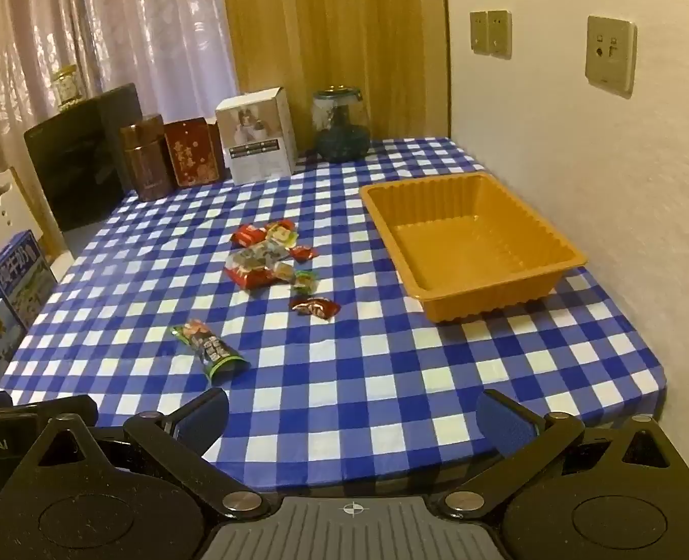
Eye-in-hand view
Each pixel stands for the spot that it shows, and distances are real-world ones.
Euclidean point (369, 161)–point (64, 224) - 101.0 centimeters
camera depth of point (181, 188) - 84.6 centimeters
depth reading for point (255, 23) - 70.8 centimeters
